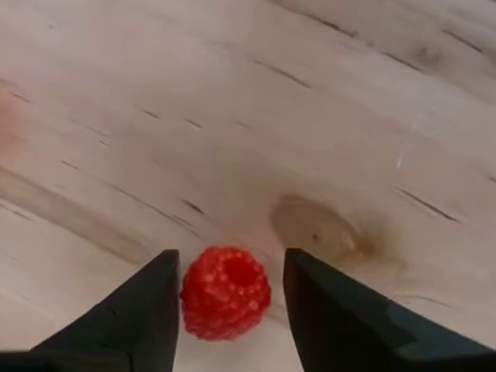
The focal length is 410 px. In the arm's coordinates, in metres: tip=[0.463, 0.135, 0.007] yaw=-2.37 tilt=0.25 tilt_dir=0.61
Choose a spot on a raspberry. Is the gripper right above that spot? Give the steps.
Raspberry: pixel (225, 292)
Going straight down, the gripper lands at: (239, 266)
Error right in the image: about -0.002 m
Error up in the image: about -0.004 m
Image right, in the arm's axes = (cos(yaw), sin(yaw)) = (cos(-2.37), sin(-2.37)) = (-0.717, -0.697)
Image up, in the arm's axes = (-sin(yaw), cos(yaw)) = (0.697, -0.717)
Move = error right * image right + error up * image up = -0.002 * (-0.717, -0.697) + (-0.004) * (0.697, -0.717) = (-0.001, 0.004) m
Goal = tip + move = (0.463, 0.135) + (-0.001, 0.004) = (0.462, 0.139) m
Length of the move = sqrt((-0.001)^2 + 0.004^2) = 0.004 m
Lined up (within 0.02 m)? 0.004 < 0.02, so yes
